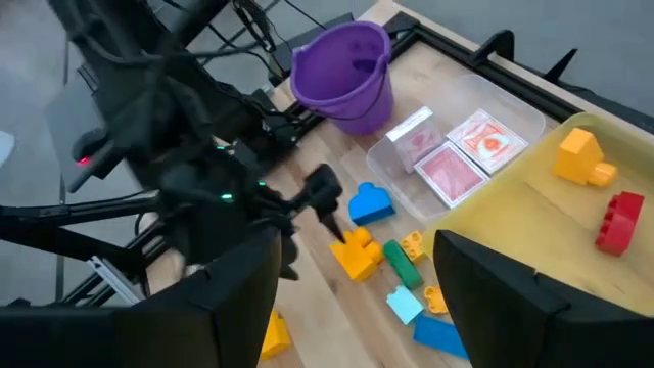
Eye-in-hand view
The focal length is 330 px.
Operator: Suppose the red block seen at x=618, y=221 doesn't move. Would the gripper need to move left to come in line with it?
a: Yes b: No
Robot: b
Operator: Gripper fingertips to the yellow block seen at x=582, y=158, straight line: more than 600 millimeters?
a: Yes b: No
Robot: b
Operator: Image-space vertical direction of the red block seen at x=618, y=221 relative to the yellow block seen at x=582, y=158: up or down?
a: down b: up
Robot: a
